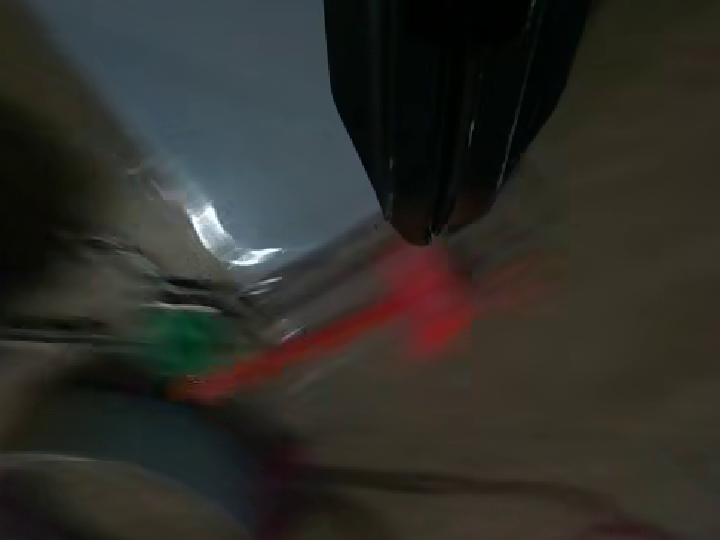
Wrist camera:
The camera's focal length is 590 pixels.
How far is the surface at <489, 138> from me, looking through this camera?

Approximately 7.2 centimeters.

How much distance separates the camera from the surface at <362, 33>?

Approximately 6.4 centimeters.

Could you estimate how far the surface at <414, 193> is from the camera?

Approximately 8.0 centimeters.

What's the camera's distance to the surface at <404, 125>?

Approximately 7.0 centimeters.

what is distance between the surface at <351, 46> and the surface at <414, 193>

Approximately 2.1 centimeters.

